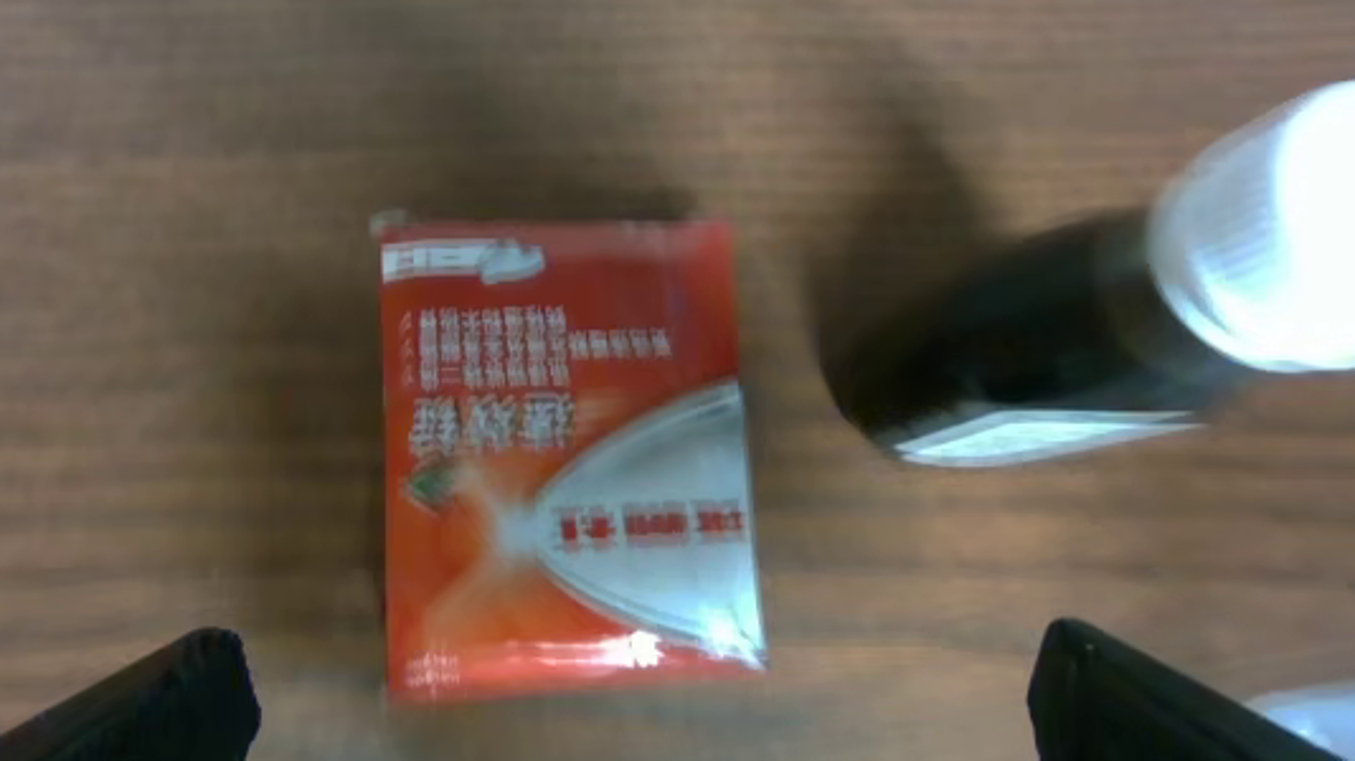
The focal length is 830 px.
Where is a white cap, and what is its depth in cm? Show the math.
Pixel: (1290, 219)
Endpoints: (1287, 105), (1287, 369)
Size in pixels = 369 - 105 = 264 px
Physical size ~ 3.3 cm
Distance = focal length * physical size / size in pixels = 830 * 3.3 / 264 = 10.4 cm
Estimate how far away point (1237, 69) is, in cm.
23.0
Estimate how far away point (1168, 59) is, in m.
0.23
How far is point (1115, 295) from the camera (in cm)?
12.4
